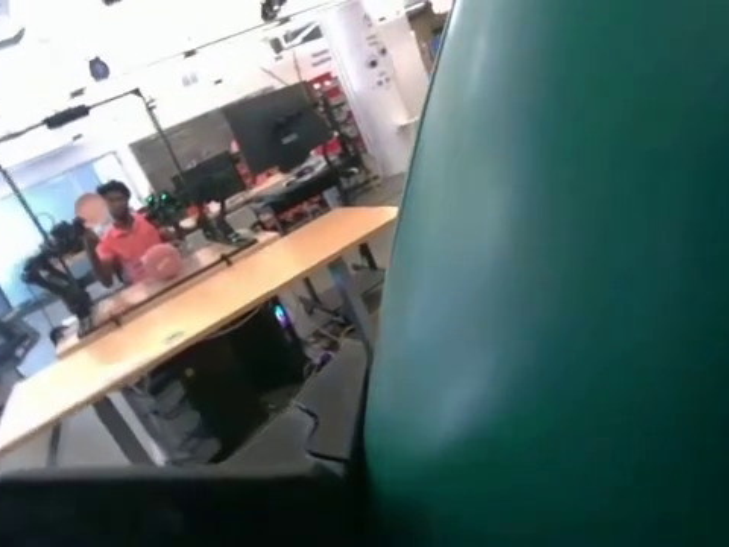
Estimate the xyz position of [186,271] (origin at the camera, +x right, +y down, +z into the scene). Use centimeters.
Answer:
(-92.0, -1.2, 249.7)

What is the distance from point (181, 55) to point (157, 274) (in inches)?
90.13

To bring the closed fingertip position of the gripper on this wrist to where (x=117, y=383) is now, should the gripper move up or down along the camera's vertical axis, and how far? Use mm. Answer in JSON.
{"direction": "down", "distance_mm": 351}

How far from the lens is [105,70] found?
366.7 centimetres

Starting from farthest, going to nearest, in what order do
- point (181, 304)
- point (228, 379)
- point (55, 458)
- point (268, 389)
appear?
point (55, 458) > point (268, 389) > point (228, 379) > point (181, 304)

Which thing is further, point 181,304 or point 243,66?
point 243,66

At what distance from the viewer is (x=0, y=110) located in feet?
11.372

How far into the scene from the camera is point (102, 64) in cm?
365.6

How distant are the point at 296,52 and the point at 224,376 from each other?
10.894 feet

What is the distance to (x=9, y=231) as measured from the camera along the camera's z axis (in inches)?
148.06

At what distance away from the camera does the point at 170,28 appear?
3.841 m

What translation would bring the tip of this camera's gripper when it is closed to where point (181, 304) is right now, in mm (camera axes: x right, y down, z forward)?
(-814, 117, 2027)

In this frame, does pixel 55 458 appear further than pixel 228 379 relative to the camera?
Yes

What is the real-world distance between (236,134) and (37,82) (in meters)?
1.938

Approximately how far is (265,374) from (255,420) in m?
0.256

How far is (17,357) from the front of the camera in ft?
12.921

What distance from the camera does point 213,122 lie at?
354.5 cm

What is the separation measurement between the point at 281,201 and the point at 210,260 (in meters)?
0.619

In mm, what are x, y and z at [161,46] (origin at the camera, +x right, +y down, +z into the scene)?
(-1611, -1802, 3835)

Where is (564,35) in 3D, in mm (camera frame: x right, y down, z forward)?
(22, -26, 55)

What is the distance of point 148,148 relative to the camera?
3.280 m

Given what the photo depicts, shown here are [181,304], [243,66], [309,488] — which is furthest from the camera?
[243,66]

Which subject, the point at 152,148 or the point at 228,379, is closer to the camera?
the point at 228,379

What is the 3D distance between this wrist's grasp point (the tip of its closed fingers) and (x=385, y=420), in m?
0.043

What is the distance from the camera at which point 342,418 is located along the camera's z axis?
7.0 centimetres

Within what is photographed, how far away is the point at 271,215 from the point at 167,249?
649 millimetres

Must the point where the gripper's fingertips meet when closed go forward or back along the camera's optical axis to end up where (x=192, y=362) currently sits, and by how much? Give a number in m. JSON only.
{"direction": "forward", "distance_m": 2.110}
